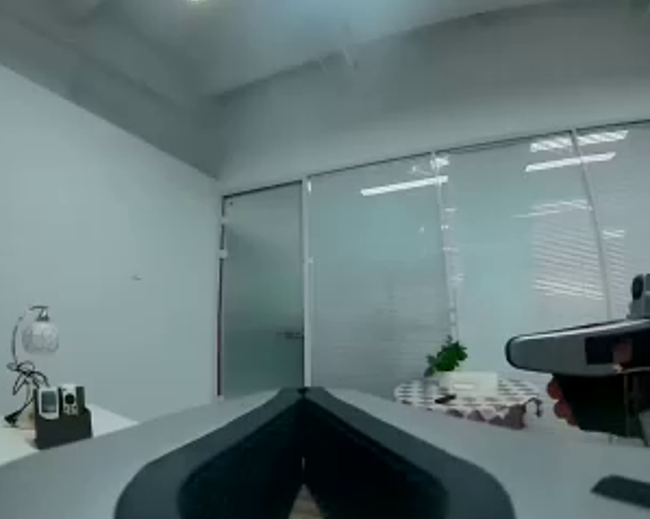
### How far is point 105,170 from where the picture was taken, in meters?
2.0 m

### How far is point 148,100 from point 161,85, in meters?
0.2 m

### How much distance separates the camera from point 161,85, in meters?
2.5 m

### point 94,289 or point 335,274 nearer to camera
point 94,289

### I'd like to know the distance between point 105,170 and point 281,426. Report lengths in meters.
2.5 m

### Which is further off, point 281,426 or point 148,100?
point 148,100

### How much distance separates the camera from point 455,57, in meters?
2.4 m

